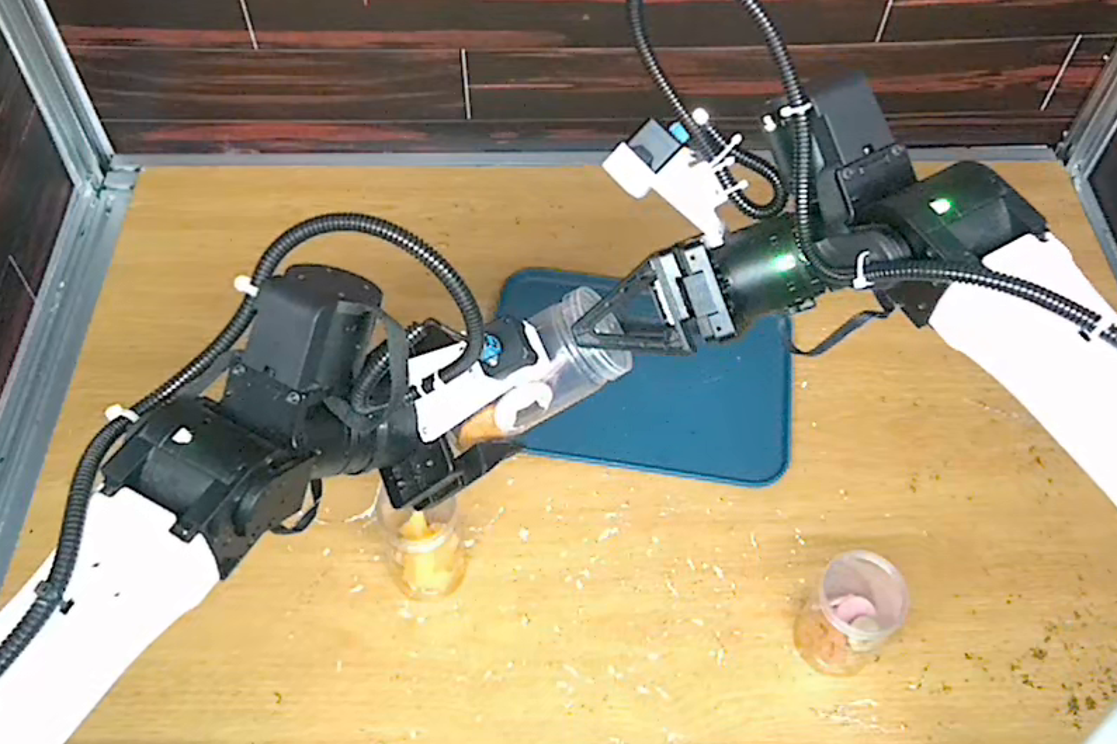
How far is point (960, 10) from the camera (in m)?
1.089
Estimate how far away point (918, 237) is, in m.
0.527
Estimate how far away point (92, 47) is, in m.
1.132
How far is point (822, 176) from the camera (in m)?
0.602
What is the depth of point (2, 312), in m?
1.064
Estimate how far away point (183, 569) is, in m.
0.485
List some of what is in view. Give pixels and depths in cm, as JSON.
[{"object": "clear jar with pink cookie", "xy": [859, 612], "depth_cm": 83.7}]
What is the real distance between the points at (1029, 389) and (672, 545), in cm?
46.9
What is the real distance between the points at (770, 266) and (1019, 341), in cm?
16.0
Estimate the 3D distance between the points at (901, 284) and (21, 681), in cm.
45.5
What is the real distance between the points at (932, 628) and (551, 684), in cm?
32.8
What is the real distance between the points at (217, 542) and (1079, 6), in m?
1.027
